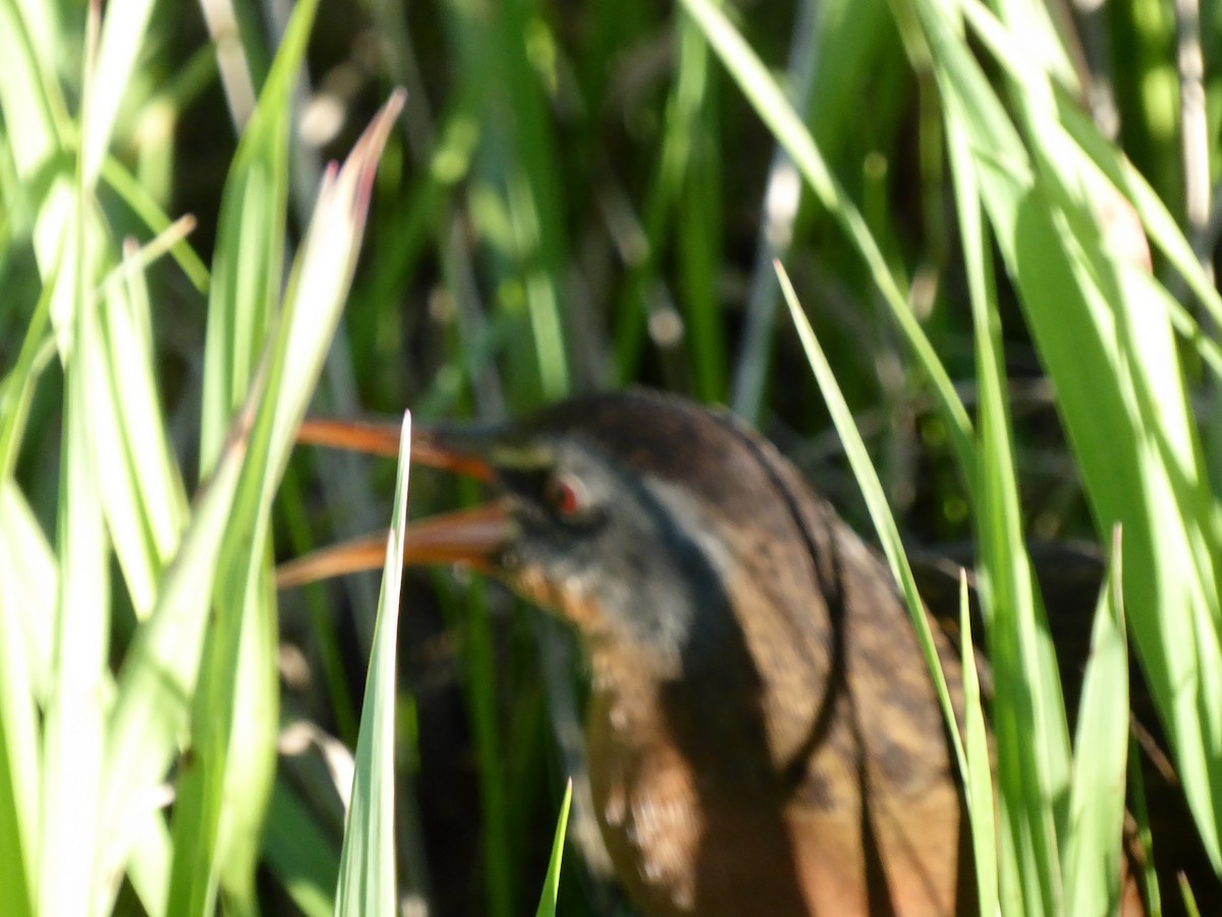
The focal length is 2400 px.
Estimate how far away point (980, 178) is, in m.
0.331
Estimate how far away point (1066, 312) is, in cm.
33.3
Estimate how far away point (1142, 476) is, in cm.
32.8
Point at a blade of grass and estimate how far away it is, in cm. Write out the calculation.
Pixel: (874, 507)
Opposite edges: (781, 268), (966, 771)
Apparent size = sqrt((966 - 781)^2 + (771 - 268)^2) = 536 px
Real size: about 7.0 cm
Distance from the camera = focal length * real size / apparent size = 2400 * 7.0 / 536 = 31.3 cm
